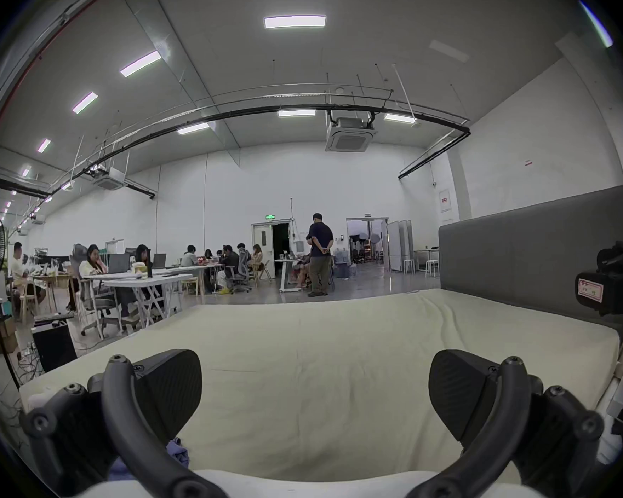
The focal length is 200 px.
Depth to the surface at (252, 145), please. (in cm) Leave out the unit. 722
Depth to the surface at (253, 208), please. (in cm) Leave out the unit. 722
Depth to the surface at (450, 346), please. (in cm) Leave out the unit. 53
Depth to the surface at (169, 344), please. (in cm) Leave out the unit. 65
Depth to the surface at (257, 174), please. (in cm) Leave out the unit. 725
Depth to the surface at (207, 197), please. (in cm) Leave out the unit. 709
